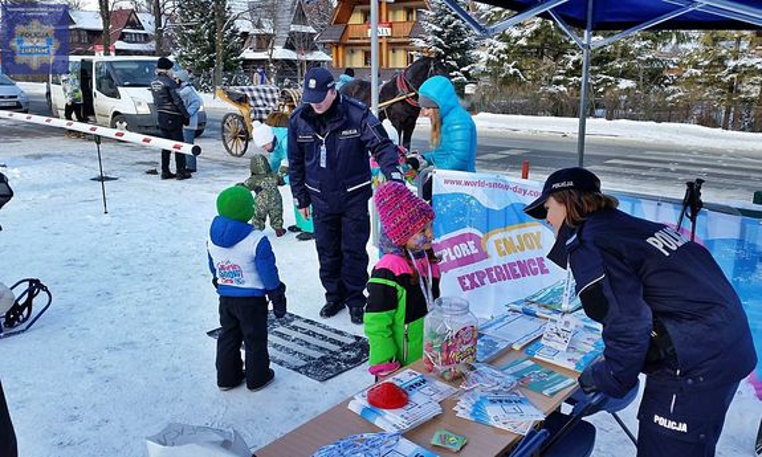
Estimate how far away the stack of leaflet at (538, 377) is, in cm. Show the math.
Endpoints: (501, 368), (576, 383)
Physical size ≈ 31.4 cm
Size in pixels = sqrt((576 - 501)^2 + (383 - 368)^2) = 76 px
Focal length ≈ 600 px
Distance from the camera = focal length * physical size / size in pixels = 600 * 31.4 / 76 = 247.9 cm
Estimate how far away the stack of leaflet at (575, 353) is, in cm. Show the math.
Endpoints: (525, 352), (600, 335)
Physical size ≈ 34.7 cm
Size in pixels = sqrt((600 - 525)^2 + (352 - 335)^2) = 77 px
Distance from the camera = focal length * physical size / size in pixels = 600 * 34.7 / 77 = 270.4 cm
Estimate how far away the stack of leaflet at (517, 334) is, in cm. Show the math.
Endpoints: (477, 353), (547, 322)
Physical size ≈ 37.5 cm
Size in pixels = sqrt((547 - 477)^2 + (353 - 322)^2) = 77 px
Distance from the camera = focal length * physical size / size in pixels = 600 * 37.5 / 77 = 292.2 cm
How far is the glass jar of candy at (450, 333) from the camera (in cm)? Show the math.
Endpoints: (452, 296), (449, 380)
Physical size ≈ 34.2 cm
Size in pixels = sqrt((452 - 449)^2 + (380 - 296)^2) = 84 px
Distance from the camera = focal length * physical size / size in pixels = 600 * 34.2 / 84 = 244.3 cm
